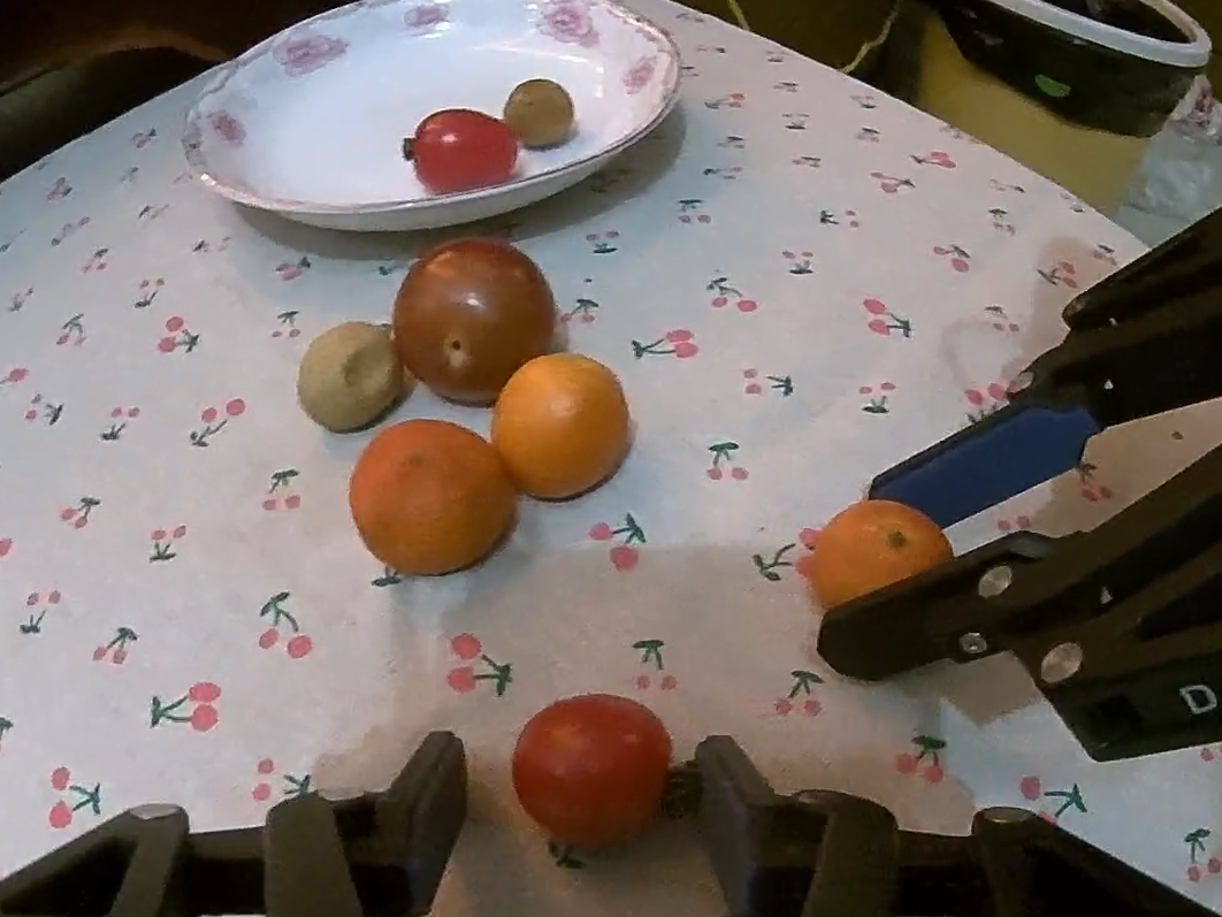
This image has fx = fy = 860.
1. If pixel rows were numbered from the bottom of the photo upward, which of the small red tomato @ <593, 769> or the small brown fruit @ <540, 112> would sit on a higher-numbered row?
the small brown fruit
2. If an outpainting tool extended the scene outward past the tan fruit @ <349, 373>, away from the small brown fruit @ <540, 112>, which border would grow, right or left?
left
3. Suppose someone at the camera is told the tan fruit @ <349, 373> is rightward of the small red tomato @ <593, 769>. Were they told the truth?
no
